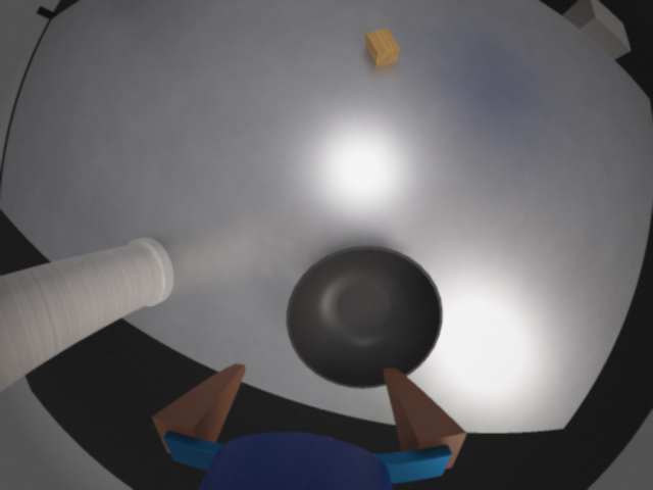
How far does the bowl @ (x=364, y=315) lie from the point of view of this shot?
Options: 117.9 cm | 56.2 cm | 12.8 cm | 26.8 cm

26.8 cm

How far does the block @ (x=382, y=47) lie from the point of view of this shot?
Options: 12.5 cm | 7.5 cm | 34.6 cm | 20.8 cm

20.8 cm

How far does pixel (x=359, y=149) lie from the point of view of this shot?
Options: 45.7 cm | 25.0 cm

25.0 cm

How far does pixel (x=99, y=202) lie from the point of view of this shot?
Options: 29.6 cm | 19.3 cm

29.6 cm

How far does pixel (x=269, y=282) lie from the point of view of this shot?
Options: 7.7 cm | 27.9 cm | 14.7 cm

27.9 cm

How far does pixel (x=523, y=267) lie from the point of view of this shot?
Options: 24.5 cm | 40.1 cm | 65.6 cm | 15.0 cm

24.5 cm

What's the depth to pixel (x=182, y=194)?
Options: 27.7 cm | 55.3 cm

27.7 cm

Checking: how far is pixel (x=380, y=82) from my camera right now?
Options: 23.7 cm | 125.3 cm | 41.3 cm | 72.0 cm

23.7 cm

